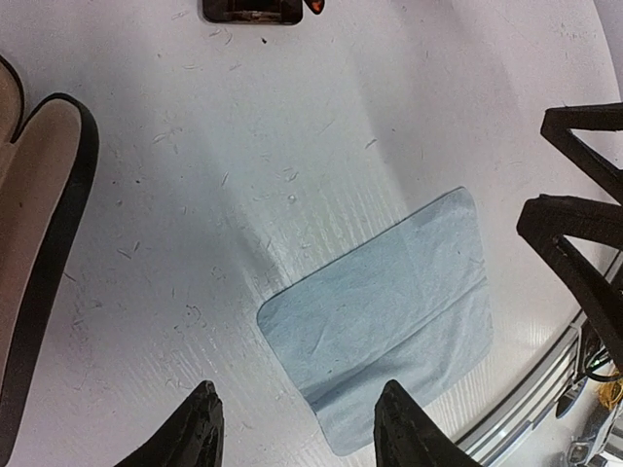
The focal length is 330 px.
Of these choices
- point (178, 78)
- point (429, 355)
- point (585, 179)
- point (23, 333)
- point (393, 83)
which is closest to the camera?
point (23, 333)

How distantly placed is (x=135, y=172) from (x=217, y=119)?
0.040 m

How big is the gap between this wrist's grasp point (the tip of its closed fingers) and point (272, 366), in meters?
0.064

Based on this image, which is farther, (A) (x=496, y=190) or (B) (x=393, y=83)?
(A) (x=496, y=190)

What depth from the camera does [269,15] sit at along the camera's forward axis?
115 millimetres

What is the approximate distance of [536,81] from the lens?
198 mm

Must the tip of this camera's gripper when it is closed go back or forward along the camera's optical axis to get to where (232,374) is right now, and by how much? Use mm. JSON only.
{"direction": "forward", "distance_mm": 54}

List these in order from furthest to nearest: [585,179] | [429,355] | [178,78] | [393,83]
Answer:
[585,179]
[429,355]
[393,83]
[178,78]

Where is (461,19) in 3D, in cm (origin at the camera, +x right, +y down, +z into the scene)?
(10.0, -13.2, 16.6)

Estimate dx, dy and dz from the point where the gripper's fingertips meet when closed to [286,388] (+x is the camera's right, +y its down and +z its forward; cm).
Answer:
(-0.8, 3.0, 6.5)

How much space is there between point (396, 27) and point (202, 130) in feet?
0.379

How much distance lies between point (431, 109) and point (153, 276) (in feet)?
0.530

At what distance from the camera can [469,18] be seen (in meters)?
0.168

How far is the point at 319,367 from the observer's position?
16.2 cm

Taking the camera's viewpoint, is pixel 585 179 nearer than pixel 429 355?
No

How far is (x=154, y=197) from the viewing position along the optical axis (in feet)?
0.411

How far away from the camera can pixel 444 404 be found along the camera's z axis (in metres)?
0.206

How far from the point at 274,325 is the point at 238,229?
4.8 cm

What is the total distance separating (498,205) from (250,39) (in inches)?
7.03

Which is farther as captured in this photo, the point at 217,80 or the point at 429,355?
the point at 429,355

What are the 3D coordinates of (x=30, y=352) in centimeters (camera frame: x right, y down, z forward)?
(-8.8, 4.0, 7.7)

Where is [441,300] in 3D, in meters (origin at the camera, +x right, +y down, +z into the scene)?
(0.083, 0.043, 0.185)

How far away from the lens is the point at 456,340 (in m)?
0.196

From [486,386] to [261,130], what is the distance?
0.253m

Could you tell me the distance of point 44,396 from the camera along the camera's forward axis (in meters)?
0.115

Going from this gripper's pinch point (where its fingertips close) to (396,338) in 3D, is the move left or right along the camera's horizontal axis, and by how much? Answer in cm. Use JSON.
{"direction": "right", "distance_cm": 5.4}

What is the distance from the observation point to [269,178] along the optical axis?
5.53 inches
